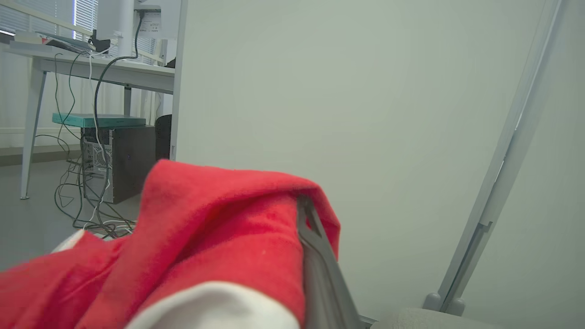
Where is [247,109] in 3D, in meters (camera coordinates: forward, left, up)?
(0.711, 0.137, 0.171)

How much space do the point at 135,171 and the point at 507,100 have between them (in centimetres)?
189.1

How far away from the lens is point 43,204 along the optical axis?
118.9cm

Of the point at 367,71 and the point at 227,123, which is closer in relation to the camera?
the point at 367,71

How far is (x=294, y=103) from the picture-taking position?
67.5 cm

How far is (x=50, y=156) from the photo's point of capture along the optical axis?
6.183 feet

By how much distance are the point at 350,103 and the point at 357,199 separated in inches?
11.20

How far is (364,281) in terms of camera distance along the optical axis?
72.7 centimetres

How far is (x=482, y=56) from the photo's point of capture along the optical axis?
1.816 feet

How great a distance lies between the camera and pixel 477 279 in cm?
64.7

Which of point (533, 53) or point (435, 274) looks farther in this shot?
point (435, 274)

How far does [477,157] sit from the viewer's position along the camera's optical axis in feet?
1.959

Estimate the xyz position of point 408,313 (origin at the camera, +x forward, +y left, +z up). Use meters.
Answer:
(0.441, -0.236, -0.298)

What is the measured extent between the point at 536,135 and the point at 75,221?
1.831 m

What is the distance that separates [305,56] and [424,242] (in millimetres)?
650

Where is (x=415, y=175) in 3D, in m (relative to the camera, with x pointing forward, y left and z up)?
(0.638, -0.357, -0.031)

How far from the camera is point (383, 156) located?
648mm

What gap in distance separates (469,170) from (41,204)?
196.2 cm

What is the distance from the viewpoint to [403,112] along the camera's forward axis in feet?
2.023

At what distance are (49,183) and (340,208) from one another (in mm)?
1919
